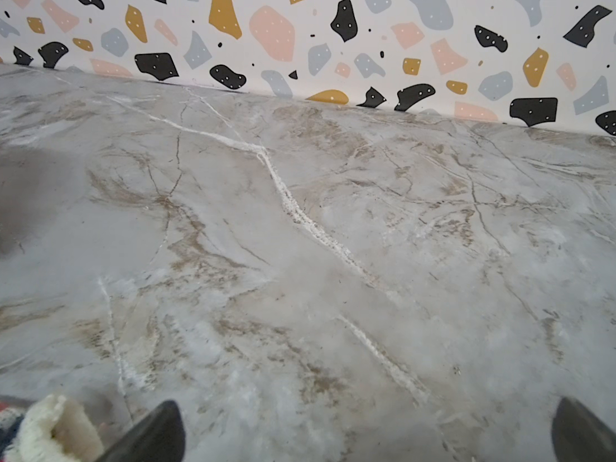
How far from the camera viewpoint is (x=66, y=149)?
15.37 inches

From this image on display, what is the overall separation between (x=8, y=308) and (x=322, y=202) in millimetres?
208

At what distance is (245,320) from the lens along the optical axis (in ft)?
0.789

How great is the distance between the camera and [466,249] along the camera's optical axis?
0.268m

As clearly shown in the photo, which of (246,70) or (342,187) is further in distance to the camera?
(246,70)

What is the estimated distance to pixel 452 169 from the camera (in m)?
0.342

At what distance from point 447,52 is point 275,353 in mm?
368

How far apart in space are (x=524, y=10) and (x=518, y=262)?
0.278m

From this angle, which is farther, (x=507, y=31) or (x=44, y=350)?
(x=507, y=31)

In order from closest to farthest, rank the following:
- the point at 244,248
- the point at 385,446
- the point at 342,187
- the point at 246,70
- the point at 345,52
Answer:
the point at 385,446
the point at 244,248
the point at 342,187
the point at 345,52
the point at 246,70

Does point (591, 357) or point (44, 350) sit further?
point (44, 350)

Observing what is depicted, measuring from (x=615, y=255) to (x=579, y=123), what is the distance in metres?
0.234

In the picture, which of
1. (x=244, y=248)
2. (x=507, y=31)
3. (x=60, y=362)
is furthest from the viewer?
(x=507, y=31)

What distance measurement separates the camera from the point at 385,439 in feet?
0.611

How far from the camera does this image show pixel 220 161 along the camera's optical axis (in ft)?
1.200

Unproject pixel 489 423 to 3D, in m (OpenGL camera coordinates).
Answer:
(0.093, -0.092, -0.185)

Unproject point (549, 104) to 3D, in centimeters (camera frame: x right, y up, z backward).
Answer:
(29.3, 14.4, -40.6)

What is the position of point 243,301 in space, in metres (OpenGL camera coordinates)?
(-0.038, -0.041, -0.251)

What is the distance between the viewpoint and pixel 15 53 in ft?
1.925

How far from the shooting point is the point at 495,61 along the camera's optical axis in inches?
15.69

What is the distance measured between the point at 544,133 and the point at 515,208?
14.9 cm

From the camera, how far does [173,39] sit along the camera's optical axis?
50.6 centimetres

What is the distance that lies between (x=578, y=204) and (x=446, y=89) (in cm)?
21.1
